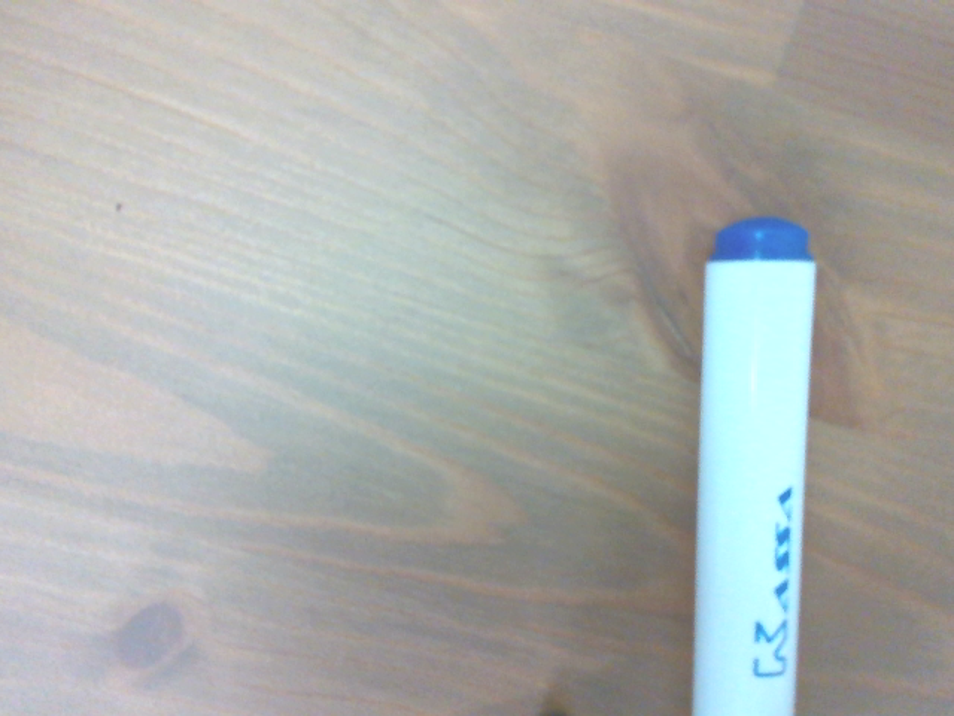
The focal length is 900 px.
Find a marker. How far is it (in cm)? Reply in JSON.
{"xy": [760, 269], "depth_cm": 12.5}
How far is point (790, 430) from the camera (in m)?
0.127
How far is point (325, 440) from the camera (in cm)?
14.0
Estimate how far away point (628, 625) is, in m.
0.145
